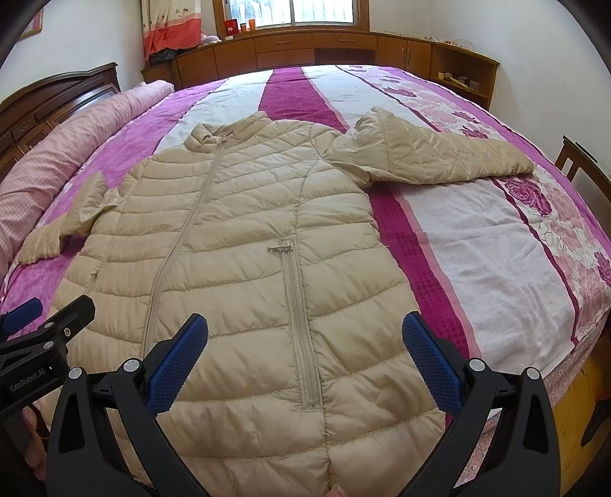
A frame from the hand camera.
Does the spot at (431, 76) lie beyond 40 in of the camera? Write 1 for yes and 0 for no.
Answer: 1
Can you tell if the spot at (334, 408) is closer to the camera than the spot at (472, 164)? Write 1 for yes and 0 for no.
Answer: 1
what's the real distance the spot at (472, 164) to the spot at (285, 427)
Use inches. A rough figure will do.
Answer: about 17 in
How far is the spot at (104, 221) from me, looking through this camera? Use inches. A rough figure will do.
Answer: about 11 in
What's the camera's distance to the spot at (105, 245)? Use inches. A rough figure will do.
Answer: about 10 in
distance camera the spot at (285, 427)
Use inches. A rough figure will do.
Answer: about 5 in
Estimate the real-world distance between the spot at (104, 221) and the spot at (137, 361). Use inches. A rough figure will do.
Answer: about 14 in
